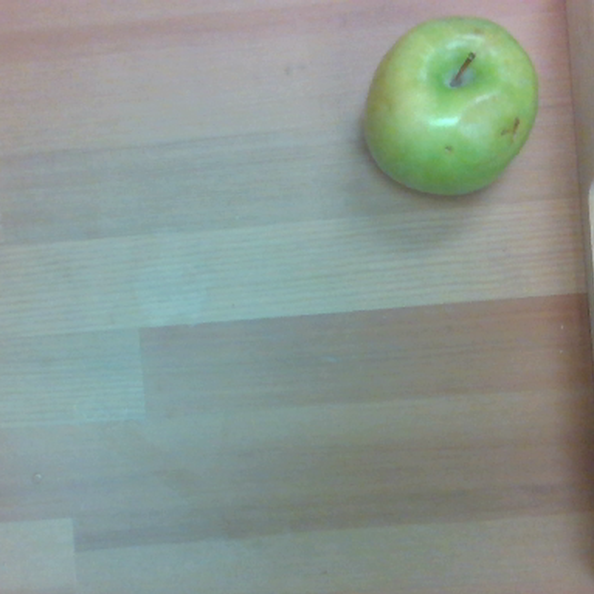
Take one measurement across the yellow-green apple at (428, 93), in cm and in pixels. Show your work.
Real span ≈ 6.7 cm
Edges: (377, 68), (524, 141)
Apparent span = √((524 - 377)² + (141 - 68)²) = 164 px
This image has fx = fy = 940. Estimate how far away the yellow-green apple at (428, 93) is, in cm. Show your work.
Depth = focal length · real span / apparent span = 940 · 6.7 / 164 = 38.4 cm
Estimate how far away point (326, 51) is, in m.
0.433
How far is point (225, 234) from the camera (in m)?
0.432
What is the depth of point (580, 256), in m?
0.426
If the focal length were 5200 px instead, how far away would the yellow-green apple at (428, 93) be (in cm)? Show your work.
Depth = focal length · real span / apparent span = 5200 · 6.7 / 164 = 212.4 cm
